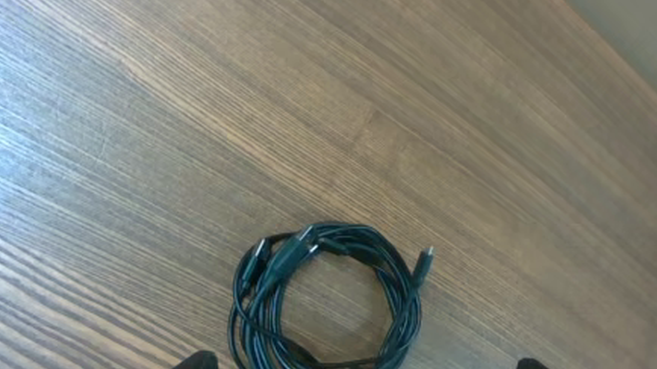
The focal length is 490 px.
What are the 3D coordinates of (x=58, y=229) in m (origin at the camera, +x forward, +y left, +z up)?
(0.298, 0.156, -0.026)

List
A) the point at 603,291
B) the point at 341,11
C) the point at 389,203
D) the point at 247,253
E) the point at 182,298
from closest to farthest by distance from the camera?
the point at 182,298, the point at 247,253, the point at 389,203, the point at 341,11, the point at 603,291

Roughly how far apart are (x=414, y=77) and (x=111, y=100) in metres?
0.24

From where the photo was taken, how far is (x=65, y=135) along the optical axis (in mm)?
313

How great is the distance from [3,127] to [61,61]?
0.05 metres

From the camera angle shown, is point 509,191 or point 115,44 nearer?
point 115,44

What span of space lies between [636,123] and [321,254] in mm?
432

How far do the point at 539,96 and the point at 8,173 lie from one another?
45.3 cm

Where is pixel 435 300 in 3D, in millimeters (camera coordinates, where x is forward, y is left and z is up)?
(382, -86, -92)

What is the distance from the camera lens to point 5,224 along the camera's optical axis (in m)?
0.29

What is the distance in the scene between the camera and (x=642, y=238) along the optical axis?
503mm

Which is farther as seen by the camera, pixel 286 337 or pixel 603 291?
pixel 603 291

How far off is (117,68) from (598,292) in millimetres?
457

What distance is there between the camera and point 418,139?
16.42 inches

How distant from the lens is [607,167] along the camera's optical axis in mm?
507

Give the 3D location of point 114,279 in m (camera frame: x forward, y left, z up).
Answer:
(0.302, 0.127, -0.057)

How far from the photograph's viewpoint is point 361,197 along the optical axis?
381mm

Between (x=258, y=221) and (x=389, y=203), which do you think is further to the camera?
(x=389, y=203)

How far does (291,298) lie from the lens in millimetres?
339

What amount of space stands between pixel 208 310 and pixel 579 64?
0.47m

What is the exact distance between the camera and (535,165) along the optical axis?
0.46 metres

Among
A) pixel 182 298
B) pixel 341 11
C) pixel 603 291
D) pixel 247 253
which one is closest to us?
pixel 182 298

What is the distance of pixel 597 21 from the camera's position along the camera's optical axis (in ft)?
1.84
